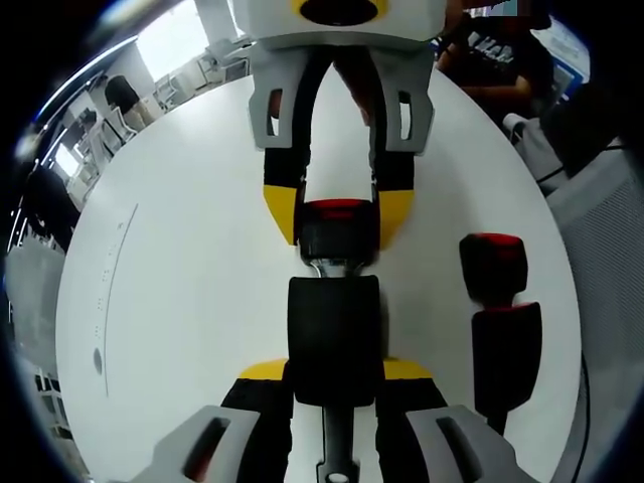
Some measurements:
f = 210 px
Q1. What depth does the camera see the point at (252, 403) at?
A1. 62 millimeters

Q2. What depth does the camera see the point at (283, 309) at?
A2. 144 millimeters

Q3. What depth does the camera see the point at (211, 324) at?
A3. 143 millimeters

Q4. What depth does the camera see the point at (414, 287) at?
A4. 140 millimeters

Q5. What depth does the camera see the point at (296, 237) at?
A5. 143 millimeters

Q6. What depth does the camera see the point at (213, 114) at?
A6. 298 millimeters

